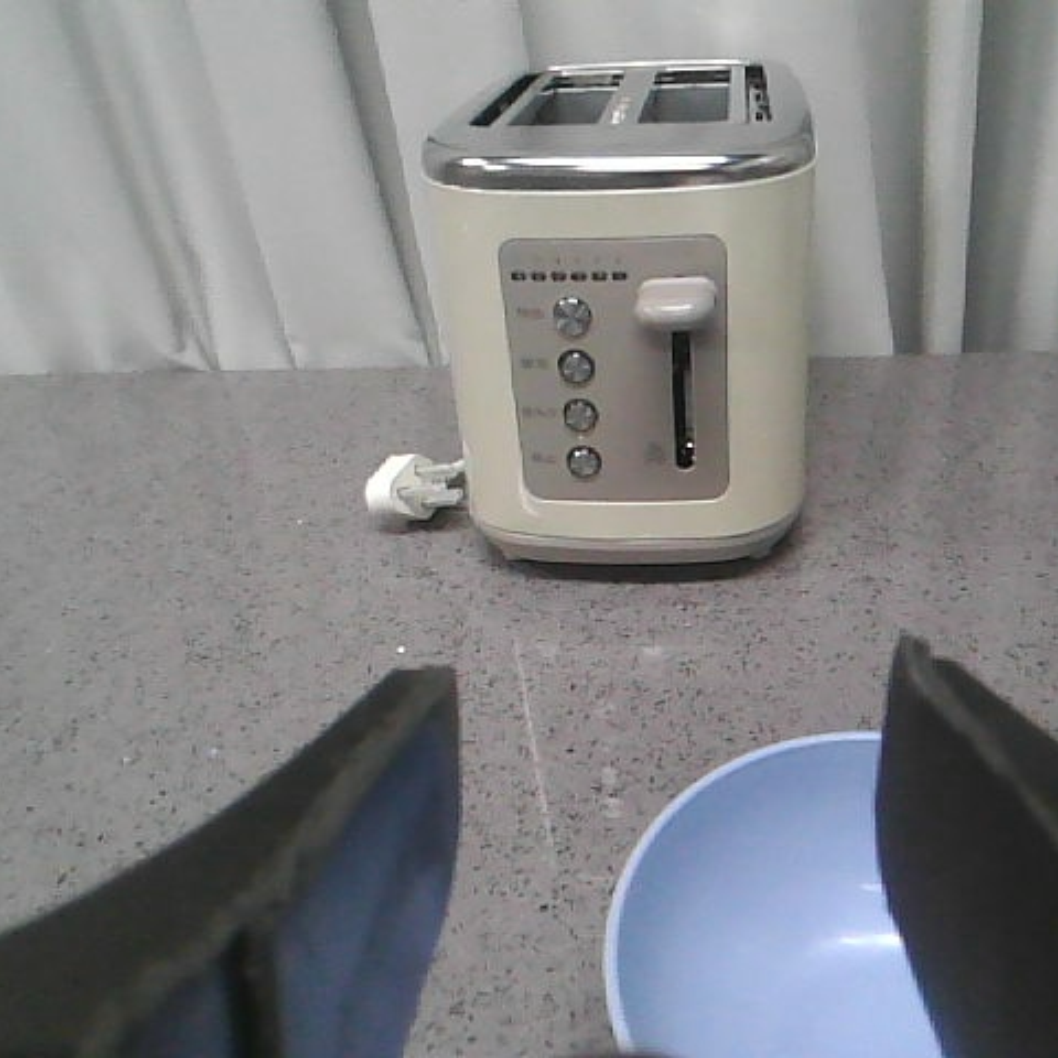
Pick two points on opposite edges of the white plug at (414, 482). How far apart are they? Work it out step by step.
True size ~ 3.0 cm
Endpoints: (414, 455), (414, 519)
Size in the image = 519 - 455 = 64 px
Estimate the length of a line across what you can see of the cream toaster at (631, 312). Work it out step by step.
True size ~ 14.2 cm
Endpoints: (437, 312), (805, 312)
Size in the image = 805 - 437 = 368 px
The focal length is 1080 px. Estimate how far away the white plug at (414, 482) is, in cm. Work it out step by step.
Distance from the camera = focal length * true size / size in the image = 1080 * 3.0 / 64 = 50.6 cm
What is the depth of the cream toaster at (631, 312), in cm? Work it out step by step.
Distance from the camera = focal length * true size / size in the image = 1080 * 14.2 / 368 = 41.7 cm
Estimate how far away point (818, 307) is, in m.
0.667
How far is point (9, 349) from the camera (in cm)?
70.0
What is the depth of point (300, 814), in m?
0.082
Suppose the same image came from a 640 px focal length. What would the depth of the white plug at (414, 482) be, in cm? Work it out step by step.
Distance from the camera = focal length * true size / size in the image = 640 * 3.0 / 64 = 30.0 cm
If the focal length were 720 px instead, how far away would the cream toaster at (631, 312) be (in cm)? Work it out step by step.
Distance from the camera = focal length * true size / size in the image = 720 * 14.2 / 368 = 27.8 cm
